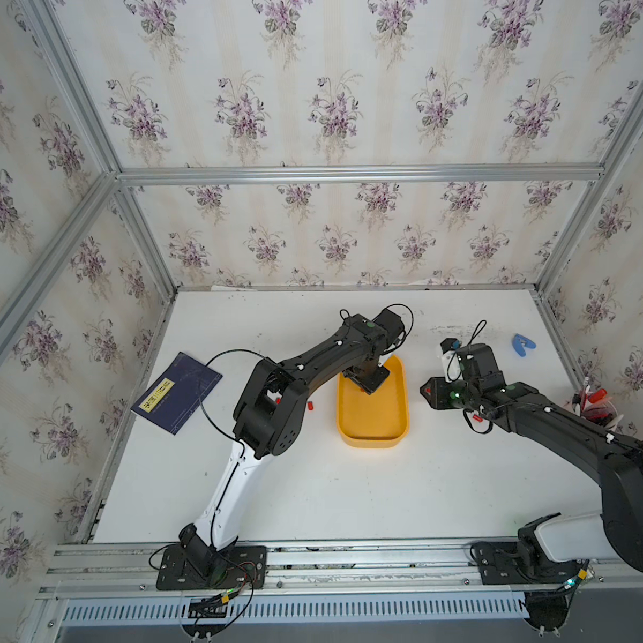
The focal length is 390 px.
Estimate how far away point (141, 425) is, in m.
0.94
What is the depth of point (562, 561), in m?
0.62
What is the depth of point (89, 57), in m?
0.79
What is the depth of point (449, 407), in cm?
80.8
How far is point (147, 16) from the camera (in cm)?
74.3
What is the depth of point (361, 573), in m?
0.74
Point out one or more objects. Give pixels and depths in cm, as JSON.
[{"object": "blue plastic clip", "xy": [518, 340], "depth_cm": 108.5}, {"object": "aluminium rail frame front", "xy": [426, 591], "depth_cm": 72.7}, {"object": "pink pen holder cup", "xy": [598, 407], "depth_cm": 86.1}, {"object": "dark blue booklet", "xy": [169, 402], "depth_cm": 95.9}]
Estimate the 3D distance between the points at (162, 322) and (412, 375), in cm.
77.1
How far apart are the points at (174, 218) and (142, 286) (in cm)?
22.2
